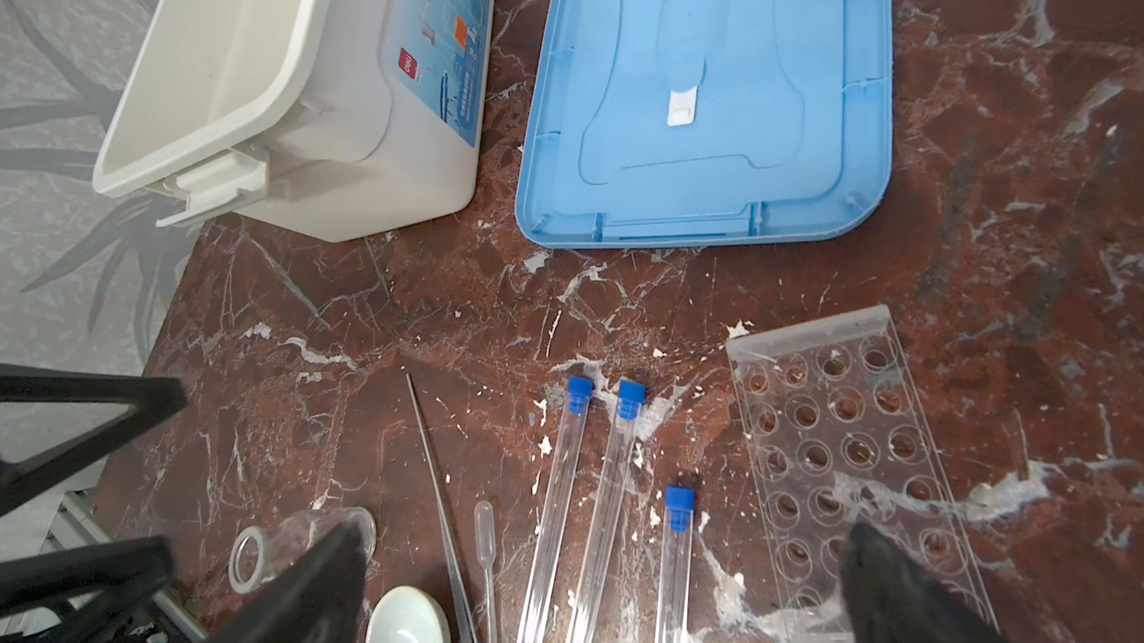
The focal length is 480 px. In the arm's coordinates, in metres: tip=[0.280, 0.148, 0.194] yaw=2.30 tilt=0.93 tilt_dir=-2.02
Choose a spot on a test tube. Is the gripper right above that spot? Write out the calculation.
Test tube: at (630, 390)
Spot straight below the gripper: (754, 495)
Offset right in the picture ≈ -0.064 m
Offset up in the picture ≈ 0.053 m
Picture right, in the arm's axes = (cos(yaw), sin(yaw)) = (cos(2.30), sin(2.30)) = (-0.666, 0.746)
Picture up, in the arm's axes = (-sin(yaw), cos(yaw)) = (-0.746, -0.666)
Move = offset right * picture right + offset up * picture up = -0.064 * (-0.666, 0.746) + 0.053 * (-0.746, -0.666) = (0.003, -0.083) m
Goal = tip + move = (0.280, 0.148) + (0.003, -0.083) = (0.283, 0.065) m
Length of the move = sqrt(0.003^2 + (-0.083)^2) = 0.083 m
Lined up (within 0.02 m)? 0.083 >= 0.02, so no
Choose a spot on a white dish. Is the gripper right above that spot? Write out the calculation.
White dish: at (410, 630)
Spot straight below the gripper: (754, 495)
Offset right in the picture ≈ -0.223 m
Offset up in the picture ≈ -0.078 m
Picture right, in the arm's axes = (cos(yaw), sin(yaw)) = (cos(2.30), sin(2.30)) = (-0.666, 0.746)
Picture up, in the arm's axes = (-sin(yaw), cos(yaw)) = (-0.746, -0.666)
Move = offset right * picture right + offset up * picture up = -0.223 * (-0.666, 0.746) + (-0.078) * (-0.746, -0.666) = (0.207, -0.114) m
Goal = tip + move = (0.280, 0.148) + (0.207, -0.114) = (0.487, 0.034) m
Length of the move = sqrt(0.207^2 + (-0.114)^2) = 0.236 m
Lined up (within 0.02 m)? 0.236 >= 0.02, so no
